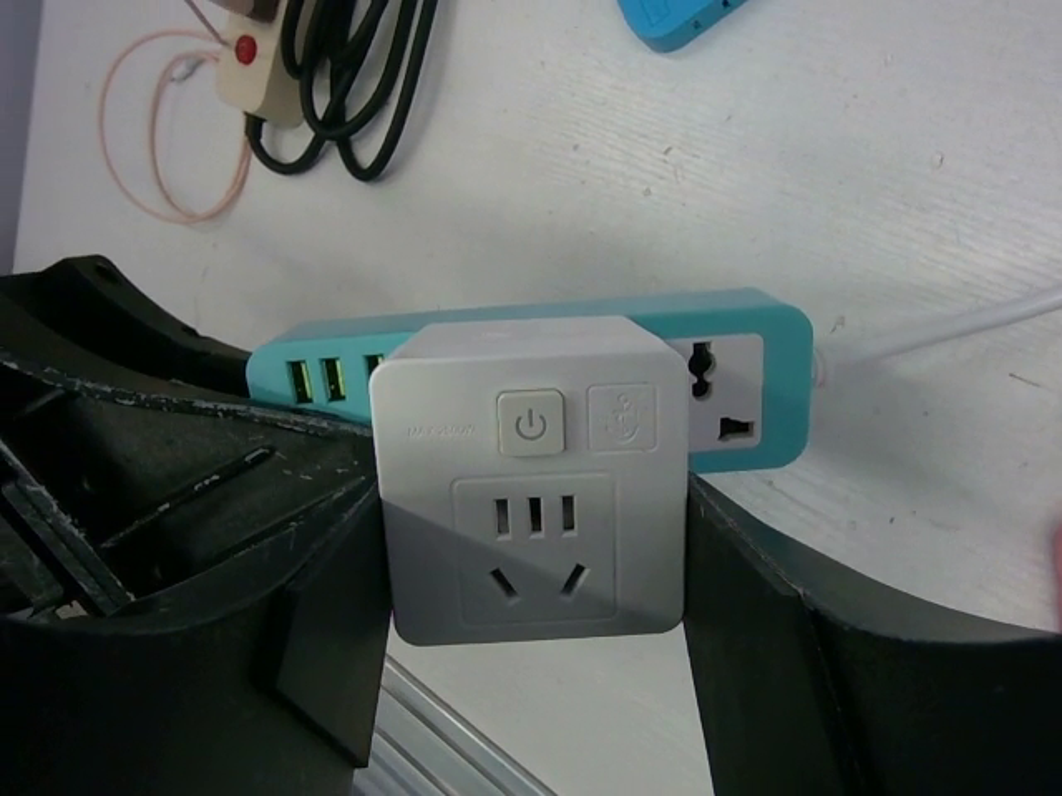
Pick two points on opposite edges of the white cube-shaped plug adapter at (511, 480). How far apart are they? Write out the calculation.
True span ≈ 5.6 cm
Edges: (380, 487), (685, 471)
Apparent span = √((685 - 380)² + (487 - 471)²) = 305 px
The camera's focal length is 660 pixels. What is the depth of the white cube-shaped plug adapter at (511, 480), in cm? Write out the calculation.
Depth = focal length · true span / apparent span = 660 · 5.6 / 305 = 12.1 cm
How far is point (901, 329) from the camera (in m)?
0.238
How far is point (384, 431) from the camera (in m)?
0.118
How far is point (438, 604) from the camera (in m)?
0.125
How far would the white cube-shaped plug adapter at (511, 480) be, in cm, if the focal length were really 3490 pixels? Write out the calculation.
Depth = focal length · true span / apparent span = 3490 · 5.6 / 305 = 64.1 cm
